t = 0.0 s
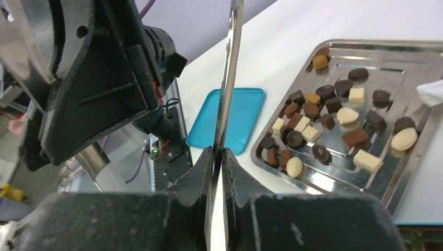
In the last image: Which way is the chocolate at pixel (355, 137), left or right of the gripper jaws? right
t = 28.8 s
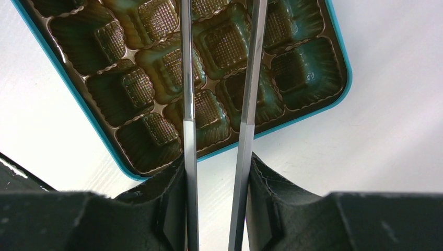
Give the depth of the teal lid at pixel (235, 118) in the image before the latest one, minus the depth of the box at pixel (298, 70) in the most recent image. 0.376 metres
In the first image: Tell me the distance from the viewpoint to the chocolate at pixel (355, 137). 0.379 metres
